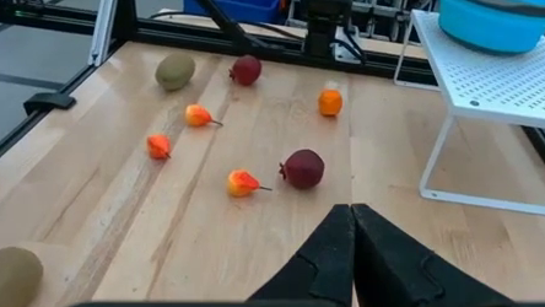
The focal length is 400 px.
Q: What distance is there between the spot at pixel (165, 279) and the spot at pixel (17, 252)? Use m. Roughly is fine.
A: 0.12 metres
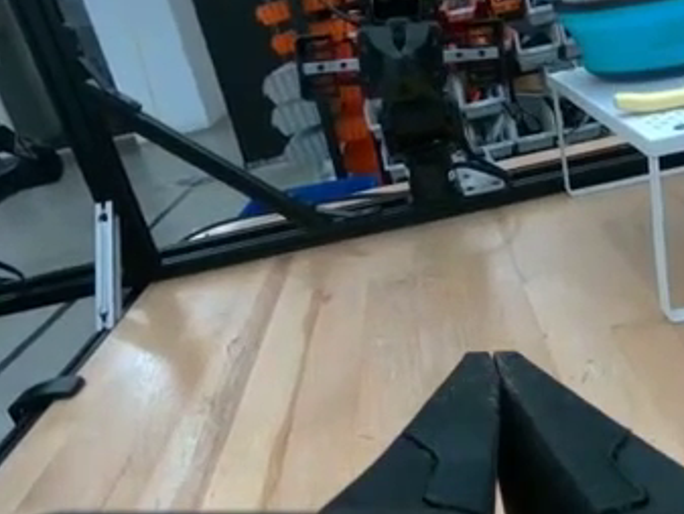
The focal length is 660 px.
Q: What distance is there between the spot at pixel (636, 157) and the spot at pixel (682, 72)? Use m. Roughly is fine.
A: 0.21 metres
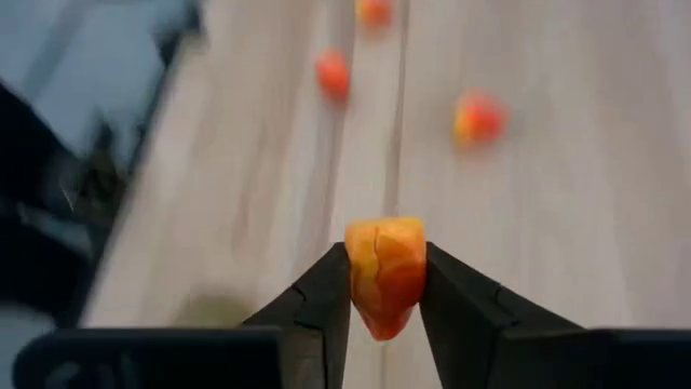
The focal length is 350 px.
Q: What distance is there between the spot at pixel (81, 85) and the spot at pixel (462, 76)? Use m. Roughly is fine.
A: 1.91 metres
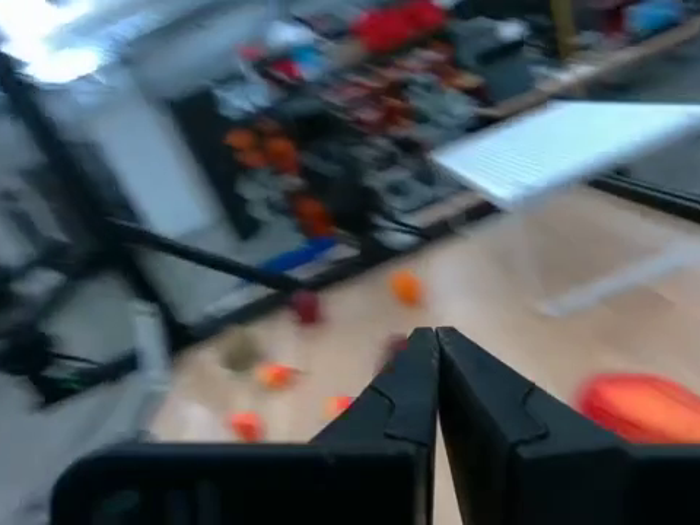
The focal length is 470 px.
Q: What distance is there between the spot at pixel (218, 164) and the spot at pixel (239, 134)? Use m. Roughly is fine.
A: 0.94 metres
